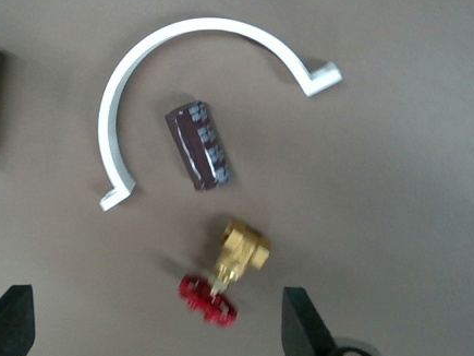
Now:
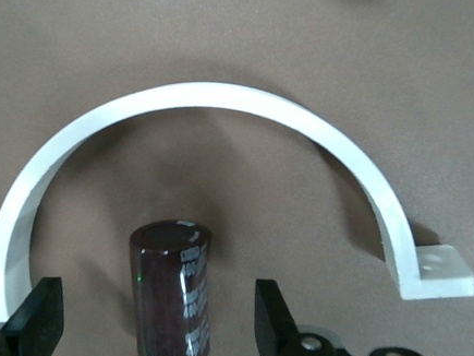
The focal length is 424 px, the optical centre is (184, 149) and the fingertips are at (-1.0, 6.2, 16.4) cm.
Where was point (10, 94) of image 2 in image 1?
[83, 69]
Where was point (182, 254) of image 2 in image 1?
[190, 110]
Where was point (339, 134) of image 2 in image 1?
[249, 26]
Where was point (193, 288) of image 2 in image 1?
[202, 126]
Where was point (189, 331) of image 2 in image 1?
[206, 149]
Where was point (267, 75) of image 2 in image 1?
[205, 10]
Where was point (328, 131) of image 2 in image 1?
[244, 26]
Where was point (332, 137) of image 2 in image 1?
[247, 28]
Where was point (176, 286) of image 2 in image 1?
[192, 128]
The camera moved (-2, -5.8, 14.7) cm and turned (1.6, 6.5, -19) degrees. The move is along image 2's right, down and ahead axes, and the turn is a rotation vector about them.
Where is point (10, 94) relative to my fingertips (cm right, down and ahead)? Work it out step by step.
Match in image 1: (83, 69)
Lens distortion: small
With the camera's turn undone = (83, 69) rotated by (-1.6, -6.5, 19) degrees = (63, 42)
Parallax in x = 63 - 10 = 53 px
Pixels from centre = 63 - 184 = -121 px
Depth = (focal length * move right - pixels from centre * move ahead) / parallax = (424 * (-2) - (-121) * 14.7) / 53 = (-848 - (-1778.7)) / 53 = 930.7 / 53 = 17.6 cm
Right of the camera = (x - centre x) * depth / focal length = (10 - 184) * 17.6 / 424 = -7.2 cm
Down from the camera = (y - centre y) * depth / focal length = (94 - 149) * 17.6 / 424 = -2.3 cm
From the fingertips = (right, down, depth) - fingertips = (-7.2, -2.3, 17.6) - (-1.0, 6.2, 16.4) = (-6.2, -8.5, 1.2) cm
Between the fingers? no
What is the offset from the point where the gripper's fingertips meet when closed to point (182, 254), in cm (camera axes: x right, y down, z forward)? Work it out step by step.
Match in image 1: (190, 110)
Lens distortion: small
With the camera's turn undone = (190, 110) rotated by (-1.6, -6.5, 19) degrees = (153, 118)
Parallax in y = 118 - 254 = -136 px
Pixels from centre = 118 - 149 = -31 px
Depth = (focal length * move down - pixels from centre * move ahead) / parallax = (424 * (-5.8) - (-31) * 14.7) / (-136) = (-2459.2 - (-455.7)) / (-136) = -2003.5 / (-136) = 14.7 cm
Right of the camera = (x - centre x) * depth / focal length = (182 - 184) * 14.7 / 424 = -0.1 cm
Down from the camera = (y - centre y) * depth / focal length = (254 - 149) * 14.7 / 424 = 3.6 cm
From the fingertips = (right, down, depth) - fingertips = (-0.1, 3.6, 14.7) - (-1.0, 6.2, 16.4) = (0.9, -2.6, -1.7) cm
Between the fingers? no
